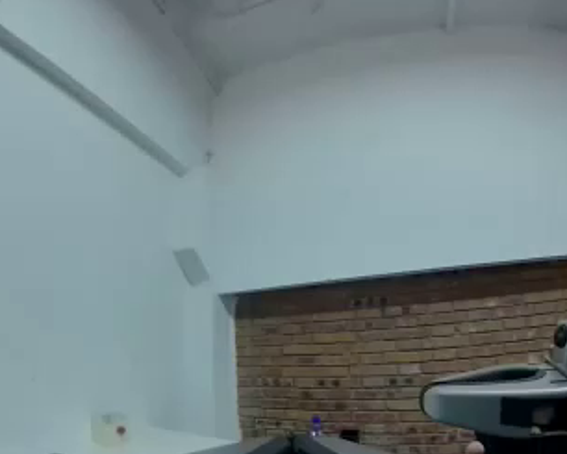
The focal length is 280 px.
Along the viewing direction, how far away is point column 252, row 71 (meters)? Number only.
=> 2.5
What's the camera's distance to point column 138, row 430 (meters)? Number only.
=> 1.0
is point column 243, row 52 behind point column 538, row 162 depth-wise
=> yes
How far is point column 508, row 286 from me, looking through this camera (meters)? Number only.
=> 1.3
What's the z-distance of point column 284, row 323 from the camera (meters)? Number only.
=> 1.6
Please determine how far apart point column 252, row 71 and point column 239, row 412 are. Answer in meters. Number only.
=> 2.8
